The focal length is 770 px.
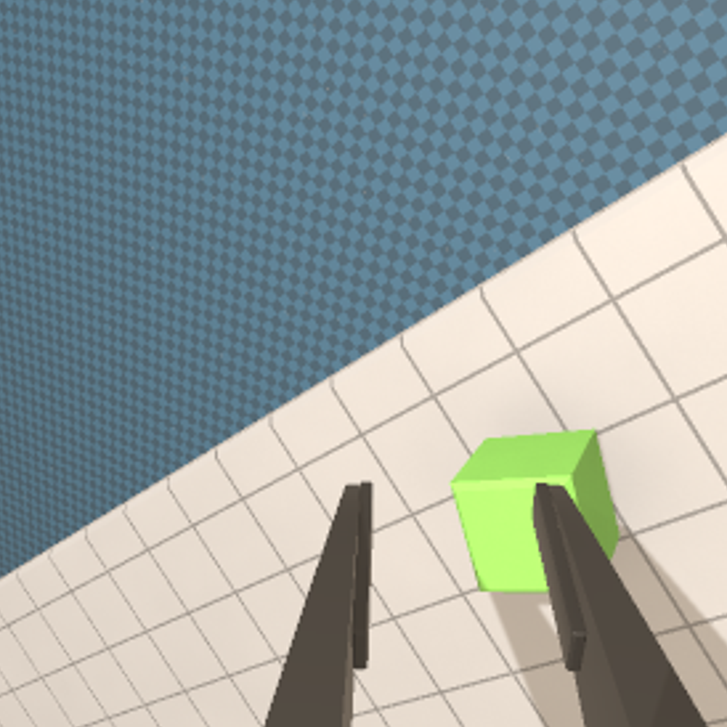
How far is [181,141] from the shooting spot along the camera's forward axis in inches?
51.46

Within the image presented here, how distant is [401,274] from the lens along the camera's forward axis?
3.922 feet

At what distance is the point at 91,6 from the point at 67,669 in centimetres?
129.8

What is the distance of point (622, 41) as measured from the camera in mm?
948

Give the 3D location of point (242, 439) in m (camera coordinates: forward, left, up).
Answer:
(0.206, 0.032, -0.020)

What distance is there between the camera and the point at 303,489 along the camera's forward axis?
0.661ft

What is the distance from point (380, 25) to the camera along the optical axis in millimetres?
1083

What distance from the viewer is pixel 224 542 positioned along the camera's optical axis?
222 mm

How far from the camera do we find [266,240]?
4.238 ft

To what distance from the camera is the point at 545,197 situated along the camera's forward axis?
1.05 m

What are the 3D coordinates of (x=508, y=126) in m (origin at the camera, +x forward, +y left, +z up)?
(1.047, -0.198, 0.328)

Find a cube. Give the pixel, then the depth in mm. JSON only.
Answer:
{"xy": [508, 502], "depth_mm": 146}
